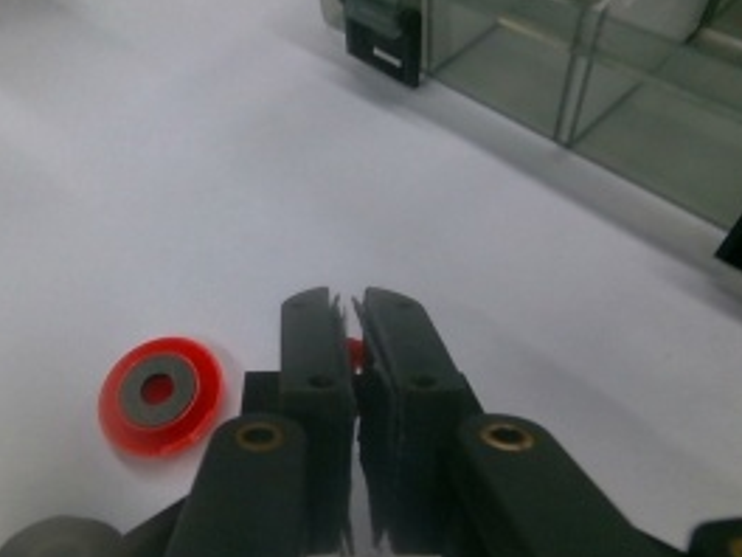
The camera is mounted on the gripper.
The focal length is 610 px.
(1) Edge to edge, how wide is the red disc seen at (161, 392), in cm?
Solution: 2.7
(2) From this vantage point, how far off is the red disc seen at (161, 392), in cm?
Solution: 13.8
